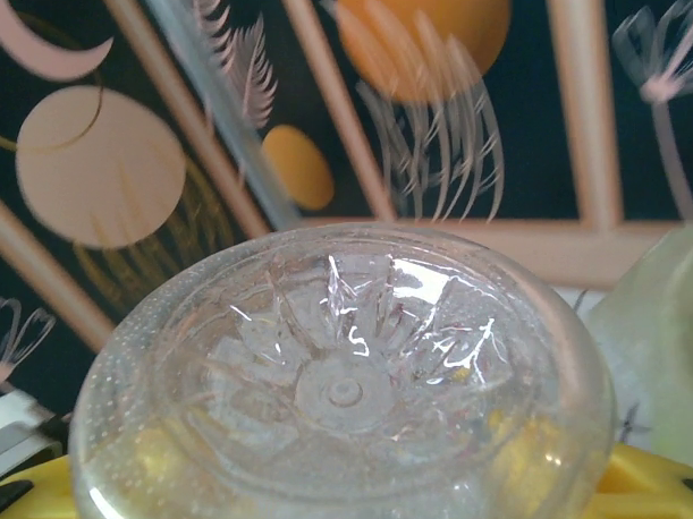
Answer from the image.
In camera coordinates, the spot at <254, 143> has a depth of 88.3 centimetres.
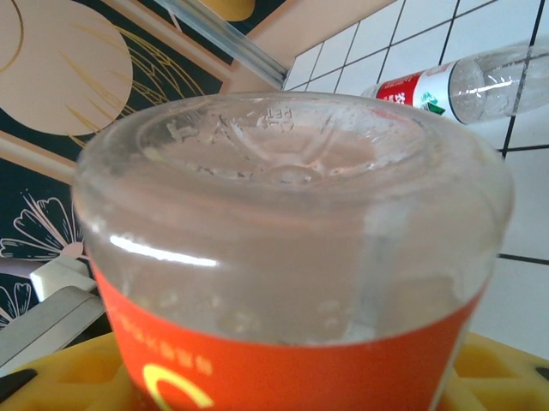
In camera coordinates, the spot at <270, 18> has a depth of 69.3 centimetres.
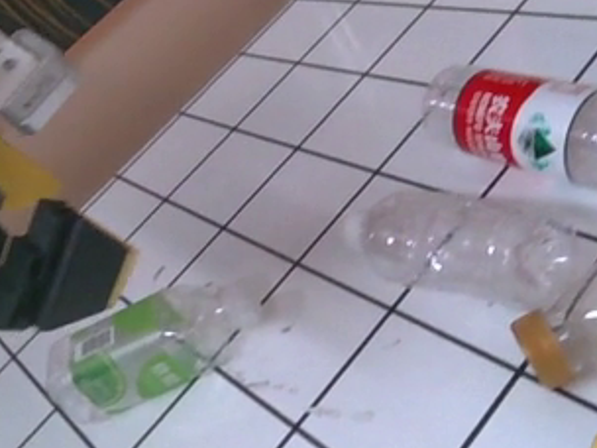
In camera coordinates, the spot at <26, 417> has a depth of 61.9 centimetres.
